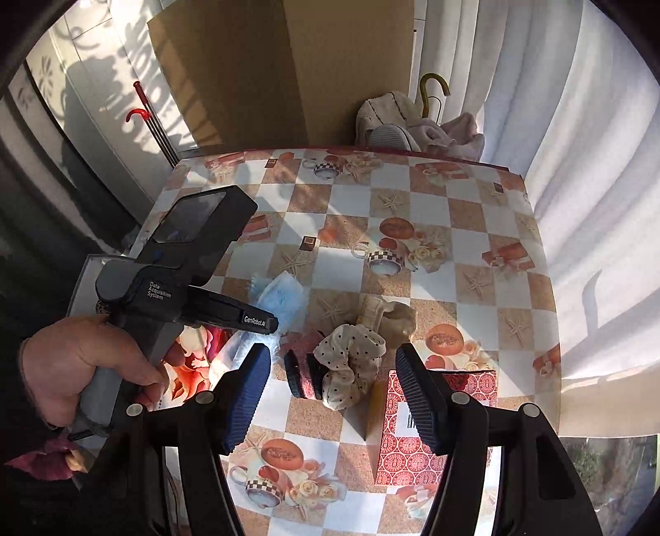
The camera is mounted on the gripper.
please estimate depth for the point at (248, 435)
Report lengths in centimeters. 26.1
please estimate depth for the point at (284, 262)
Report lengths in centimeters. 35.8
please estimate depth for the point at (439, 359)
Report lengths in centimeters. 28.6
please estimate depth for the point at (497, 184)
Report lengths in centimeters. 39.5
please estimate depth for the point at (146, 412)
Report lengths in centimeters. 6.1
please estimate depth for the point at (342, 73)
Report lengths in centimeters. 46.9
